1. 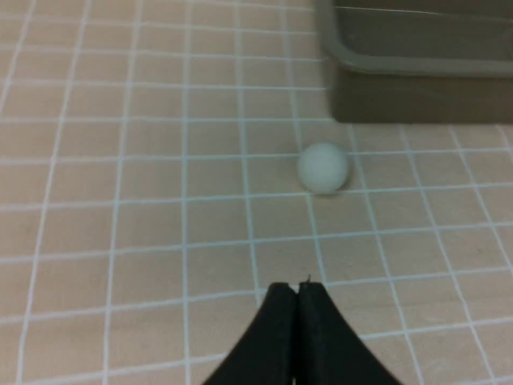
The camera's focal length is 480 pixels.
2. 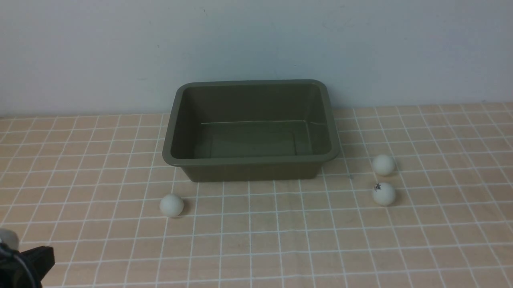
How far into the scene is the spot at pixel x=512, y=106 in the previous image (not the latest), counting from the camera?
About 401 millimetres.
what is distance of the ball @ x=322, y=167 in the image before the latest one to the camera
I'd estimate 354 millimetres.
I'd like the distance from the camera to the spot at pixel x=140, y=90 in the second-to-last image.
It's roughly 422 millimetres from the lens.
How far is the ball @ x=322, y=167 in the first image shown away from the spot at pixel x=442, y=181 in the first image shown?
It comes to 115 millimetres.
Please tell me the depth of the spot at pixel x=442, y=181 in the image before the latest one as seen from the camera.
Close to 396 millimetres.
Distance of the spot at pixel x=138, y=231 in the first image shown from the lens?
That's 346 millimetres.
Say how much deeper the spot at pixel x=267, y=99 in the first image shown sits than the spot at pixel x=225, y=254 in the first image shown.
Just about 90 millimetres.
